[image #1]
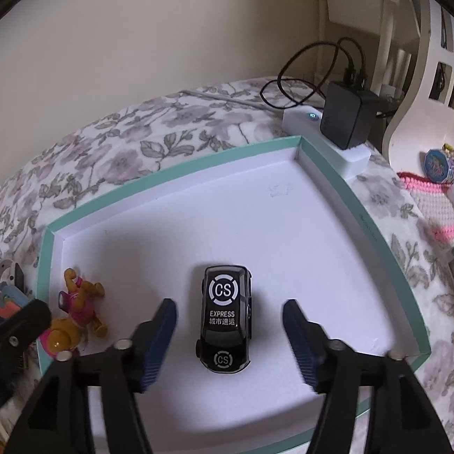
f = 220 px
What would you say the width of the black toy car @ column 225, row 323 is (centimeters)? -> approximately 3.0 centimetres
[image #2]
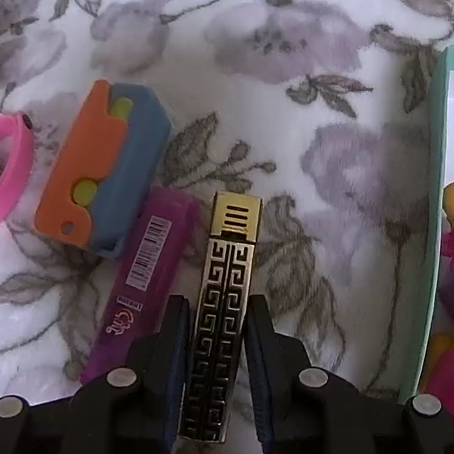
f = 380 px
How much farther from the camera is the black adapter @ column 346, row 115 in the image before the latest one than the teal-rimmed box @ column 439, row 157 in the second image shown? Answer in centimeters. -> 4.7 centimetres
